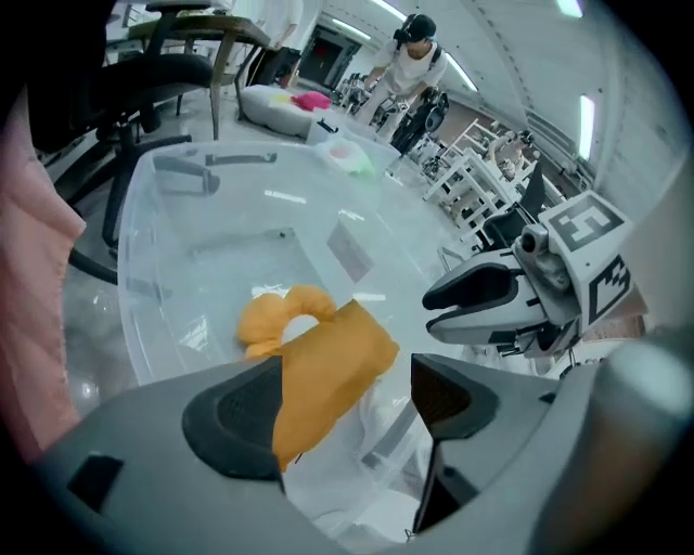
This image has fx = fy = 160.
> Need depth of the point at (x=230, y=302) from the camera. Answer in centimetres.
Somewhere near 36.8 cm.
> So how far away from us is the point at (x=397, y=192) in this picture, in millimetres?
Roughly 1391 mm.
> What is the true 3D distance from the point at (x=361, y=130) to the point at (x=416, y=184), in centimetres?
Roughly 121.2 cm.
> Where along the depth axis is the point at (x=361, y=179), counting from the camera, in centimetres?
The point at (x=361, y=179) sits about 112.9 cm away.
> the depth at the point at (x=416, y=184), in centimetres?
Somewhere near 198.7 cm.
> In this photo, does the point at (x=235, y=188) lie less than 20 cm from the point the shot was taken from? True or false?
false
